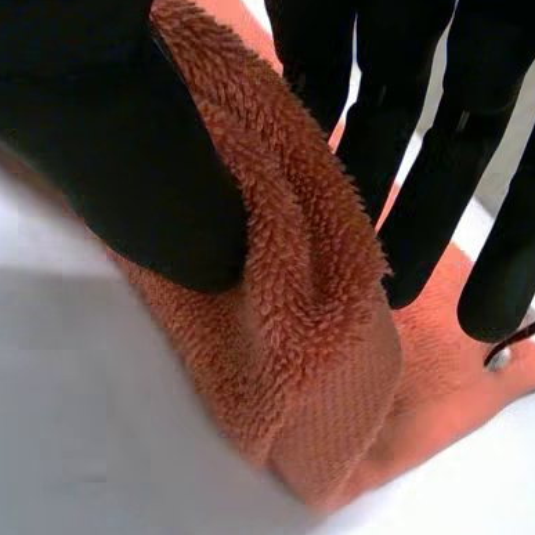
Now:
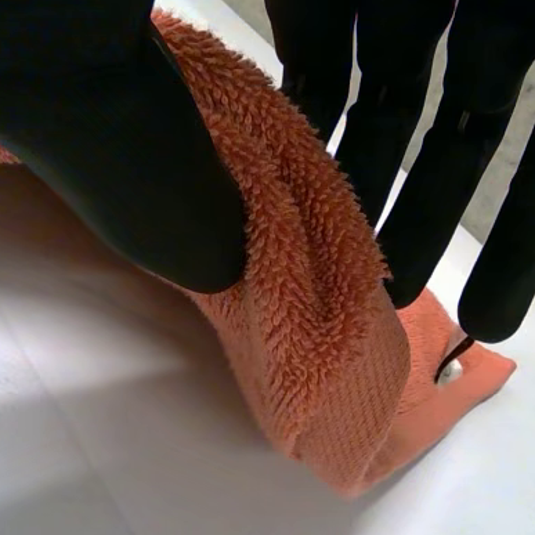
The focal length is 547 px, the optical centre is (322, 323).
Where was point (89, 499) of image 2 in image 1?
[93, 416]
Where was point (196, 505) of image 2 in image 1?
[219, 446]
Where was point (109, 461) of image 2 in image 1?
[122, 379]
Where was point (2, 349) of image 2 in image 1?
[10, 236]
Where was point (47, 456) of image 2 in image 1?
[49, 360]
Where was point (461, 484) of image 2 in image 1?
[505, 476]
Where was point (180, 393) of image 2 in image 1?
hidden
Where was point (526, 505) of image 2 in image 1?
out of view
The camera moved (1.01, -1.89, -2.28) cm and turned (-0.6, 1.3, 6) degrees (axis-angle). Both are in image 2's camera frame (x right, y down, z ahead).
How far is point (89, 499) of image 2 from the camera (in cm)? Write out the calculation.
Same point in image 1: (93, 416)
Lens distortion: small
Without the rotation = (93, 416) rotated by (0.6, -1.3, -6) degrees = (90, 435)
Shift in y = 435 - 499 = -64 px
Pixels from centre = 435 - 323 = 112 px
Depth = (focal length * move down - pixels from centre * move ahead) / shift = (547 * (-1.89) - 112 * (-2.28)) / (-64) = (-1033.83 - (-255.36)) / (-64) = -778.47 / (-64) = 12.2 cm
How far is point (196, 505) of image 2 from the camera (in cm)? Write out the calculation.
Same point in image 1: (219, 446)
Lens distortion: small
Without the rotation = (219, 446) rotated by (0.6, -1.3, -6) degrees = (220, 451)
Shift in y = 451 - 505 = -54 px
Pixels from centre = 451 - 323 = 128 px
Depth = (focal length * move down - pixels from centre * move ahead) / shift = (547 * (-1.89) - 128 * (-2.28)) / (-54) = (-1033.83 - (-291.84)) / (-54) = -741.99 / (-54) = 13.7 cm
